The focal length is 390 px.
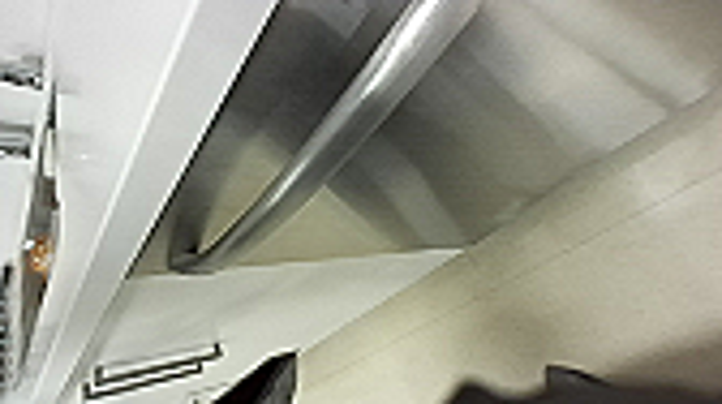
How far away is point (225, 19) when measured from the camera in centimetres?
19.4

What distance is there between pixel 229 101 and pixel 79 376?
0.70 meters

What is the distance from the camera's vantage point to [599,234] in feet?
2.68

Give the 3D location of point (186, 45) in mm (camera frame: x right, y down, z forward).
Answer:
(-89, -80, 199)

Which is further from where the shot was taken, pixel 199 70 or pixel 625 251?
pixel 625 251

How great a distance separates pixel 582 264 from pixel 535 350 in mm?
229

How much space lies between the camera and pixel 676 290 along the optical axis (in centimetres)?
72.9

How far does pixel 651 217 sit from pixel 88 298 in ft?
3.04

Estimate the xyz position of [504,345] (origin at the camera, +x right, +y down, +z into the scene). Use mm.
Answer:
(351, 351, 942)

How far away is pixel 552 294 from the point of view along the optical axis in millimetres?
874

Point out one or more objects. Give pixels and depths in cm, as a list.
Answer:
- handle (350, 131): 22.0 cm

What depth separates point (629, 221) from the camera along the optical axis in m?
0.78

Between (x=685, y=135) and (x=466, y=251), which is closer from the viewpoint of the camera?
(x=685, y=135)

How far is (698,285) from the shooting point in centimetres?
70.8

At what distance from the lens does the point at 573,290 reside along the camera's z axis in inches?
33.32

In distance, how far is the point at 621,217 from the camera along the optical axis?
0.79 m

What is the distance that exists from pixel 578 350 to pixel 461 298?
286 millimetres

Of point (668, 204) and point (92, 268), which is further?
point (668, 204)
